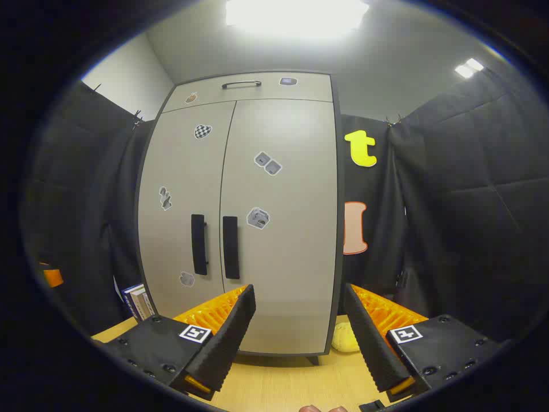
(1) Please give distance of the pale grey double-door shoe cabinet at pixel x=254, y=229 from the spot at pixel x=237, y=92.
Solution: 17.5 inches
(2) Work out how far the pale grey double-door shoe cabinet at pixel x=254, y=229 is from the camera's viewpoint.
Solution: 16.4 inches
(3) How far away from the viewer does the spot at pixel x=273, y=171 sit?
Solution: 16.4 inches
